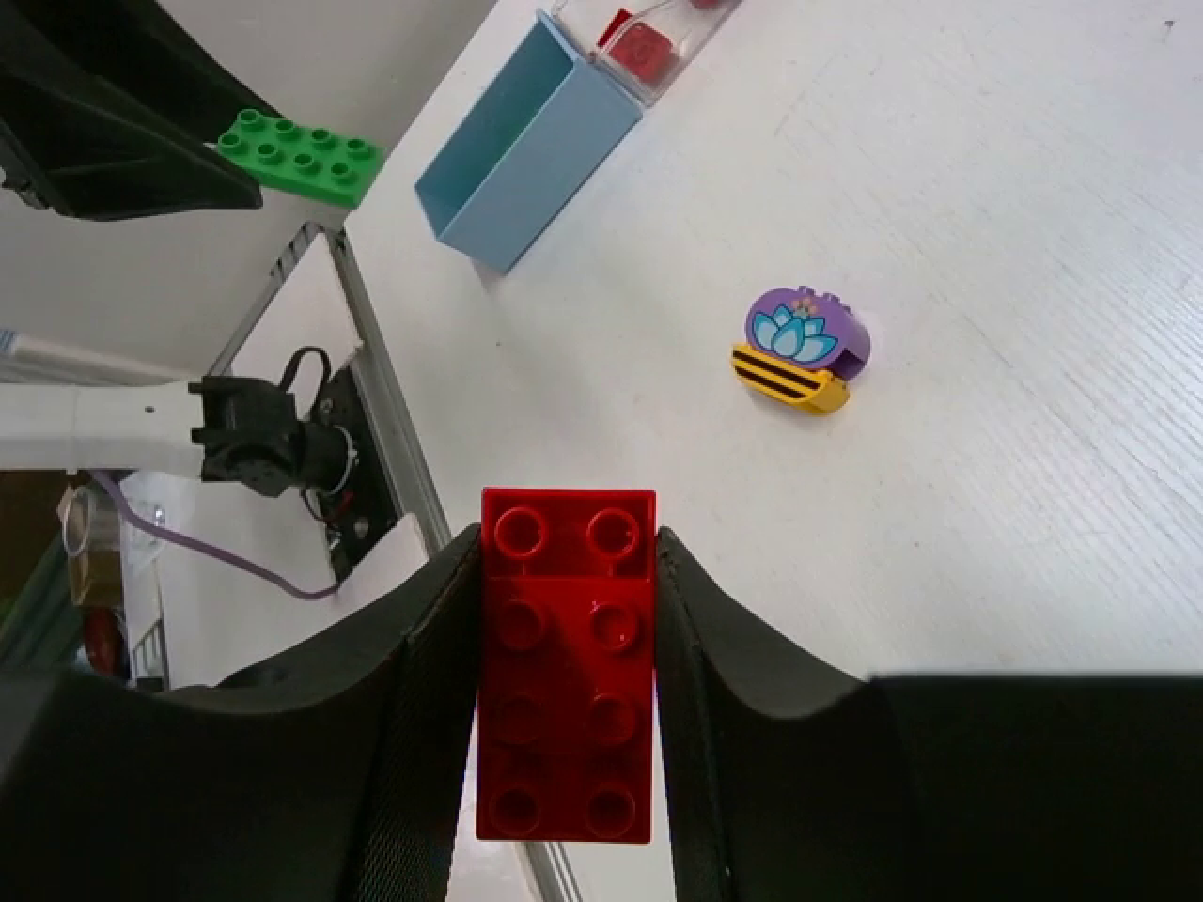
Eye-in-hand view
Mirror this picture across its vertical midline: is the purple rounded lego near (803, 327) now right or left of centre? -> left
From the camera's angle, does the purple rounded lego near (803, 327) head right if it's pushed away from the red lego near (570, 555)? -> yes
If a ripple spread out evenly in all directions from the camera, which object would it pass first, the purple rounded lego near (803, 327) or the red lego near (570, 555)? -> the red lego
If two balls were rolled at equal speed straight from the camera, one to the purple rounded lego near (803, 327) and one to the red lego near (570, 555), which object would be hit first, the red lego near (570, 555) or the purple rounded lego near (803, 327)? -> the red lego
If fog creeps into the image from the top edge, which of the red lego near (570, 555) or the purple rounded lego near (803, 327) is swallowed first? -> the purple rounded lego
